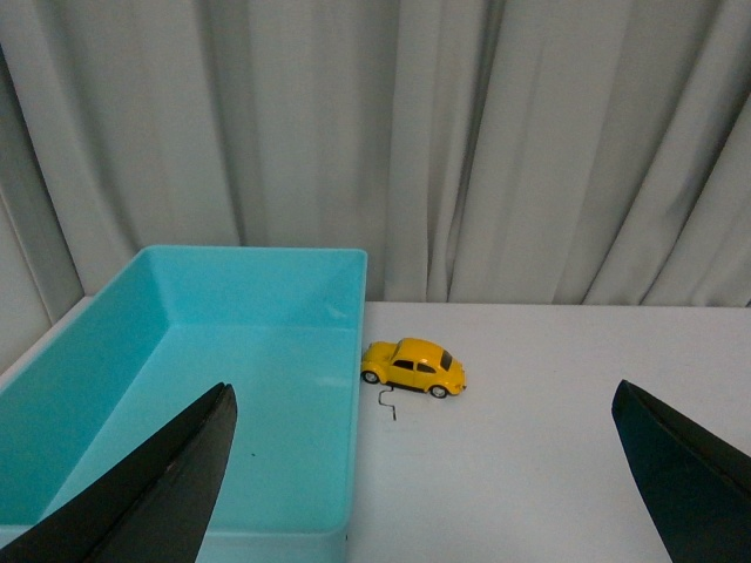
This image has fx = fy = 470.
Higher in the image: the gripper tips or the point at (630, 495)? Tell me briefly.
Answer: In the image, the gripper tips appear higher than the point at (630, 495).
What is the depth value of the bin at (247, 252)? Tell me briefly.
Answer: Roughly 50.7 cm.
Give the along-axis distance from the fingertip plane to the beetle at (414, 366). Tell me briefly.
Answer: Around 28.1 cm to go.
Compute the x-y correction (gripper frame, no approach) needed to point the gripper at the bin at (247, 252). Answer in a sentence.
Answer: To line the gripper up with the bin at (247, 252) in its own frame, it should move 14.7 cm to the left and 15.1 cm down.
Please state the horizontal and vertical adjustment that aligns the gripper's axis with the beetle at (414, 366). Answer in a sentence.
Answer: It's 3.0 cm to the right and 22.6 cm down.
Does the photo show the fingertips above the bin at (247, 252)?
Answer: No.
